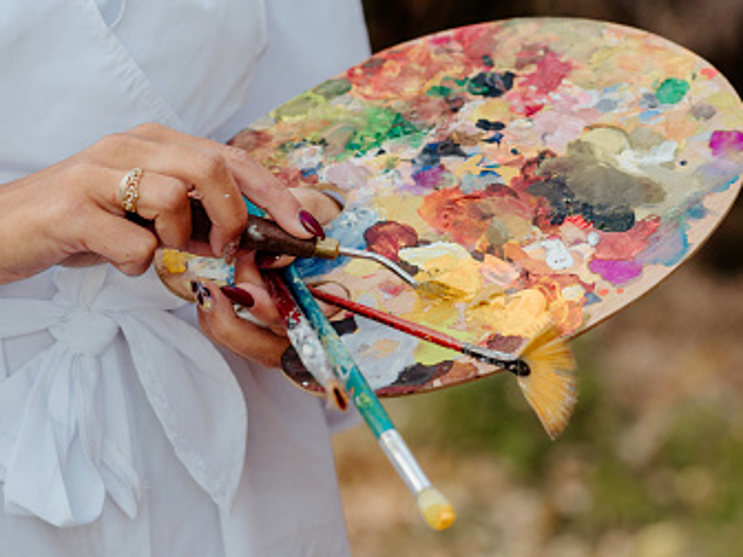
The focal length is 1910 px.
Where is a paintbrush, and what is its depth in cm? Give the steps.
Position in the image: (370, 407)
Edges: (284, 268), (445, 527)
Apparent size = √((445 − 284)² + (527 − 268)²) = 305 px
Actual size ≈ 11.4 cm
Distance = focal length × actual size / apparent size = 1910 × 11.4 / 305 = 71.4 cm
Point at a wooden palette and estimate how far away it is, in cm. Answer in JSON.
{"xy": [507, 182], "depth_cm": 91.3}
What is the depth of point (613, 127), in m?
0.92
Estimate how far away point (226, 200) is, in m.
0.79
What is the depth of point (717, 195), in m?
0.86
